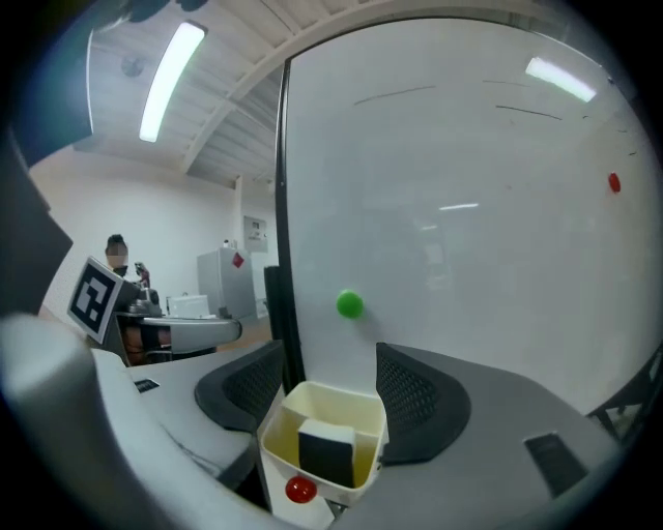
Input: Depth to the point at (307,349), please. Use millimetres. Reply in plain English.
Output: The depth is 215mm.
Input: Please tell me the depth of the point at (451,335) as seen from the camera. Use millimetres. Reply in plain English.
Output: It's 137mm away.
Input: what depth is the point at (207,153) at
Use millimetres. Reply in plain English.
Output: The depth is 1833mm.
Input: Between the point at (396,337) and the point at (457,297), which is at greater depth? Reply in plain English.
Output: That would be the point at (396,337).
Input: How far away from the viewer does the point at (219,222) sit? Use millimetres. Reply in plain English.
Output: Around 2460mm.
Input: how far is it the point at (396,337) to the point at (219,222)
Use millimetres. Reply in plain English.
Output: About 3234mm.
